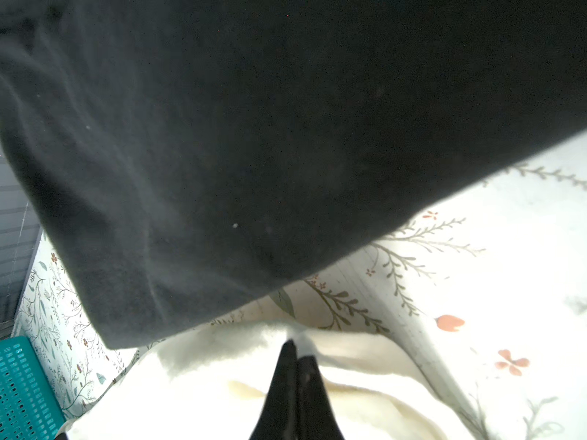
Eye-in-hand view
Input: What's farther from the viewpoint: the spot at (105,174) or the spot at (16,302)?
Output: The spot at (16,302).
Input: What's the camera depth reading for the spot at (544,382)?
Output: 10.3 cm.
Input: Compute the depth of the spot at (54,125) in camera coordinates.
Output: 9.9 cm.
Input: How far apart are the spot at (551,396) and the spot at (54,125) in real space, point to point?
Output: 22.7 cm.
Input: Less than 15 cm from the camera: is that where the spot at (525,182) is?
Output: Yes.
Input: Let me know the depth of the spot at (551,396).
Output: 10.2 cm.
Input: Between the spot at (525,182) and the spot at (16,302), how far is it?
Output: 90.6 cm.
